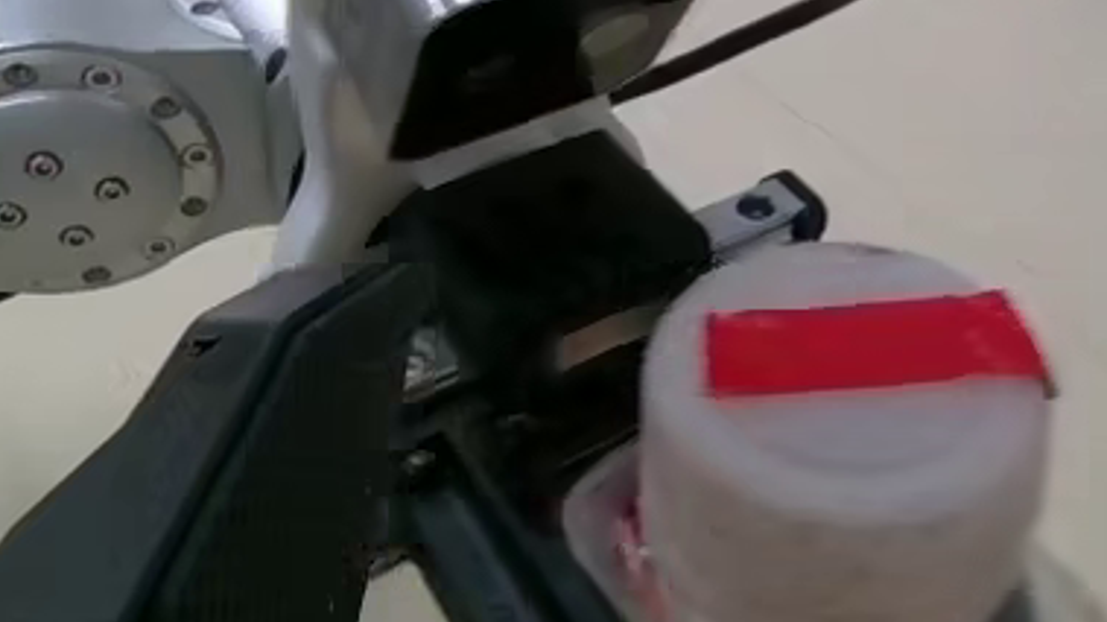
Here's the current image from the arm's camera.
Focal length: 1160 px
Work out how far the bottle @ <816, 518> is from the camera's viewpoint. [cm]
9.8

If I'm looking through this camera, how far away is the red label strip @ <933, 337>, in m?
0.109

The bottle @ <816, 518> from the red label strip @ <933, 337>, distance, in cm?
2.1

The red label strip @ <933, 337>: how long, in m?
0.031

